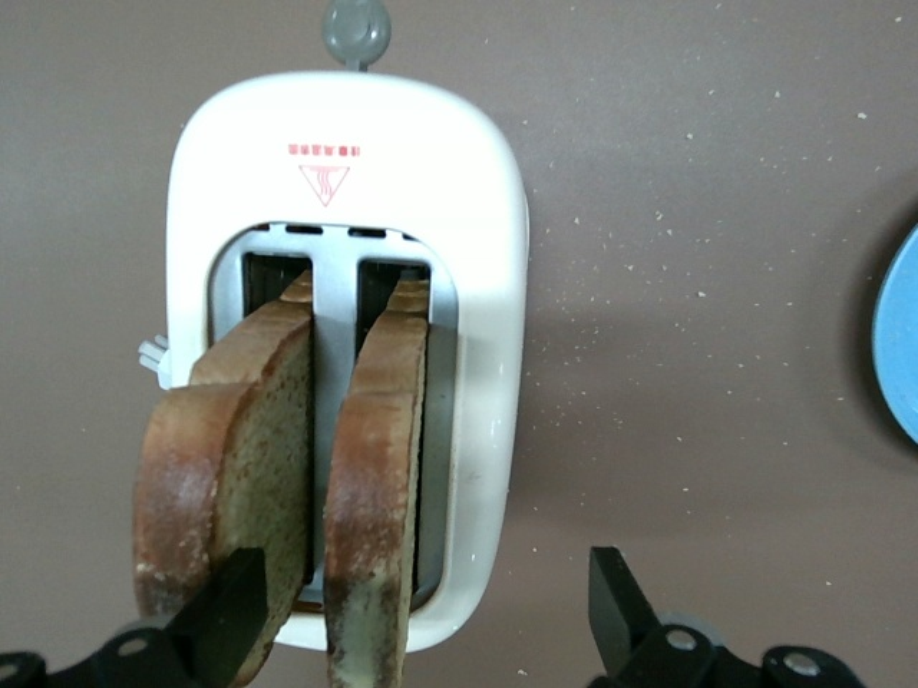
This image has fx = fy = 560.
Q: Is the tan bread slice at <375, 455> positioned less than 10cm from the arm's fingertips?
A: Yes.
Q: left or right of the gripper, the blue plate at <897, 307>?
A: Right.
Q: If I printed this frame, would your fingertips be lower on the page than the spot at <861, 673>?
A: No.
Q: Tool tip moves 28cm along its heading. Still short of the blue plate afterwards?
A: No.
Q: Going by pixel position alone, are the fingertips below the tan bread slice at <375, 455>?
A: Yes.
